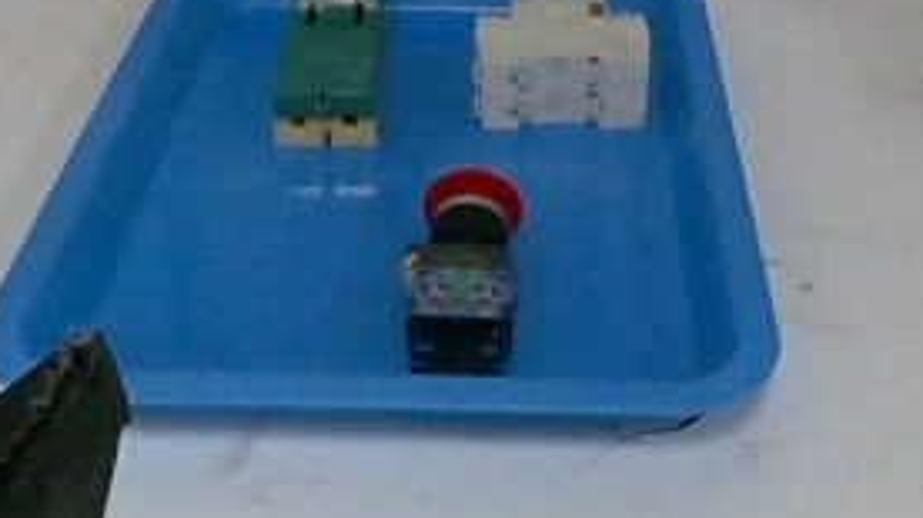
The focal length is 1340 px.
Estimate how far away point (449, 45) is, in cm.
66.3
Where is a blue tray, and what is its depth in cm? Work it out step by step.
Location: (232, 259)
Opposite edges: (63, 169), (742, 191)
Apparent size = √((742 - 63)² + (191 - 169)²) = 679 px
True size ≈ 26.0 cm
Distance from the camera = focal length × true size / apparent size = 1340 × 26.0 / 679 = 51.3 cm
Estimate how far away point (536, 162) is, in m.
0.578
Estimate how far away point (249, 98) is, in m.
0.614
